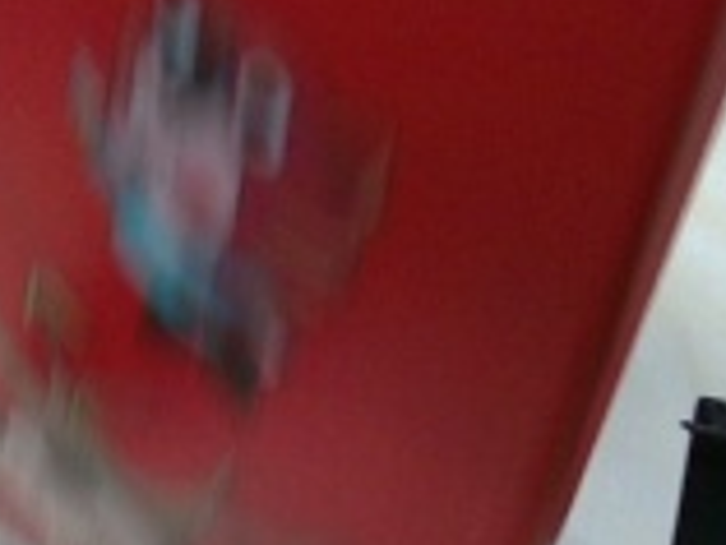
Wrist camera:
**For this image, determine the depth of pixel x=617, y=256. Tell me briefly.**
It's roughly 0.052 m from the lens.

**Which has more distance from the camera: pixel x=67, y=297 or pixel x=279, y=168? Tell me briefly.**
Pixel x=67, y=297 is the farther one.

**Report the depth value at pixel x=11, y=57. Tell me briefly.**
It's roughly 0.070 m from the lens.

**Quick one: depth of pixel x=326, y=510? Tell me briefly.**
0.076 m, roughly.

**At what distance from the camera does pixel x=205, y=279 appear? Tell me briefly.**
The camera is 0.070 m from pixel x=205, y=279.

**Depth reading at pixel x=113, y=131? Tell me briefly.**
It's 0.068 m away.

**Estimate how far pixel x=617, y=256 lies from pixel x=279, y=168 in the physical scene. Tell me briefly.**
I'd say 0.020 m.

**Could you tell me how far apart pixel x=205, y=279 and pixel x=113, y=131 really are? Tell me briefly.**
0.012 m

